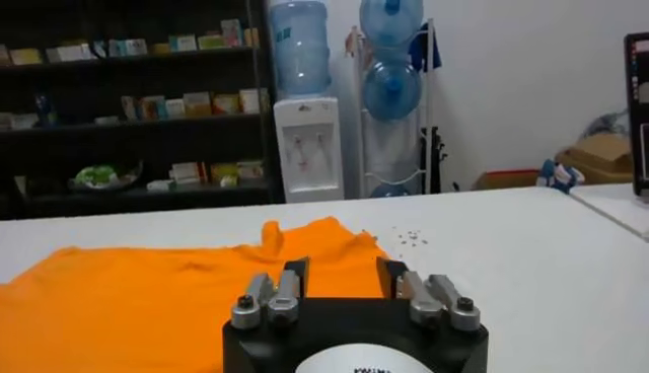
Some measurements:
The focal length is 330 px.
[request] how far is it the shirt @ [184, 293] to pixel [157, 149]
No need to be exact.
[reply] About 6 feet.
[request] Of the shirt @ [184, 293] and pixel [29, 94], which has the smaller depth?
[reply] The shirt @ [184, 293].
[request] Kindly provide the distance between pixel [56, 51] and pixel [186, 93]. No need to be exact.
[reply] About 2 feet.
